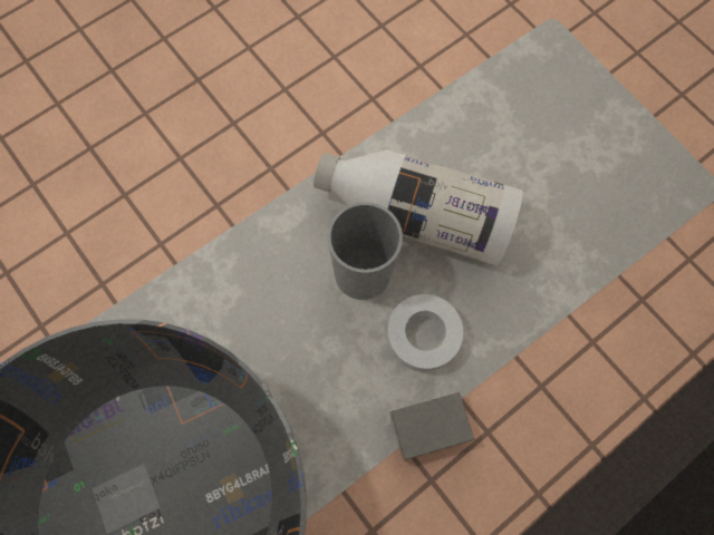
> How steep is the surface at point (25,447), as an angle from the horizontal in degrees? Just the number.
64
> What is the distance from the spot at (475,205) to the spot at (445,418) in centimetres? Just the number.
16.2
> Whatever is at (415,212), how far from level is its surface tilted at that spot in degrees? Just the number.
42
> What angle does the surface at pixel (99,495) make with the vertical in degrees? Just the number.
90
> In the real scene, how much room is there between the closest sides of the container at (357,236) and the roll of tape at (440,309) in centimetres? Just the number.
1.8
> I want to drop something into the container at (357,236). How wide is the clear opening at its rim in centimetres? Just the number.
4.8
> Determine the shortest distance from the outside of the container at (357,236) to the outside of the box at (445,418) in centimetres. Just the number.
9.1
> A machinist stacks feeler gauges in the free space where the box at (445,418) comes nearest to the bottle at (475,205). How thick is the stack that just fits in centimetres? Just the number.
10.4
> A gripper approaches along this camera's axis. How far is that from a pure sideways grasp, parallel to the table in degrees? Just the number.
73
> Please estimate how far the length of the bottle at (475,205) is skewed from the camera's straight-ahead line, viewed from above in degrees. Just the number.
74
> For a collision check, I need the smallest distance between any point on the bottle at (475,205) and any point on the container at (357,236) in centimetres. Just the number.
0.7
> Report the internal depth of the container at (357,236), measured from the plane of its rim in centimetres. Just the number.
8.5
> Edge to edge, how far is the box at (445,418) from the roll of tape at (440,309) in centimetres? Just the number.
2.2
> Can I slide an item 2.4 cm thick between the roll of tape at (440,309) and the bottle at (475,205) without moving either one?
yep
